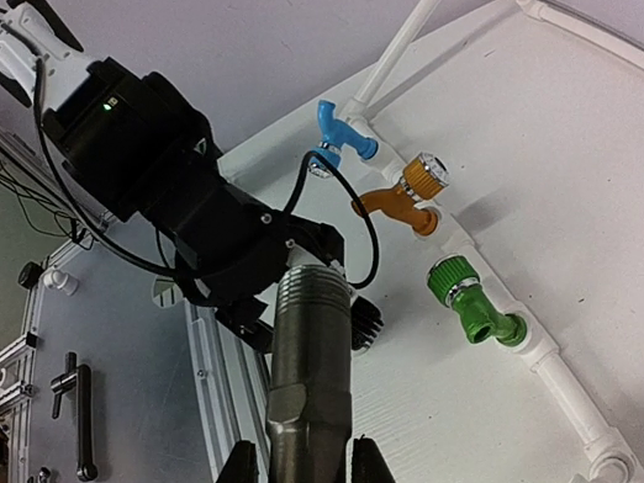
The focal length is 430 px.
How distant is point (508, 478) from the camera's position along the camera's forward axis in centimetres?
31.0

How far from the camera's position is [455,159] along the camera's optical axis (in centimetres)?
53.9

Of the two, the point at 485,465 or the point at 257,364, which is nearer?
the point at 485,465

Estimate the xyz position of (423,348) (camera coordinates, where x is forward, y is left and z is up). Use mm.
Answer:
(418, -105, -109)

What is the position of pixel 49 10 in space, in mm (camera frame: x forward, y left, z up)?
(315, 265, 229)

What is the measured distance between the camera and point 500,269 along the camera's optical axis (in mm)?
428

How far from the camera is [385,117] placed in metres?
0.651

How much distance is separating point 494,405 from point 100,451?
0.522 metres

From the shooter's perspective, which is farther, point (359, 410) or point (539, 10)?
point (539, 10)

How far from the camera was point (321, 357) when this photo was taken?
9.1 centimetres

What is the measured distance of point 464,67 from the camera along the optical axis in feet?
2.096

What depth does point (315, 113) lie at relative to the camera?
740 mm

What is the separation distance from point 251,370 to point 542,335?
12.64 inches

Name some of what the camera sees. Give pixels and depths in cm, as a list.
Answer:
- green faucet (470, 297): 29.7 cm
- gold faucet (408, 192): 37.7 cm
- blue faucet (341, 131): 48.8 cm

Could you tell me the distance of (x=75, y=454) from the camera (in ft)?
1.697

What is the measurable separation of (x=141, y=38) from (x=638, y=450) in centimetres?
85.7

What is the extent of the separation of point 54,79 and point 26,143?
1.913 ft

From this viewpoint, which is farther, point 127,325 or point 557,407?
point 127,325
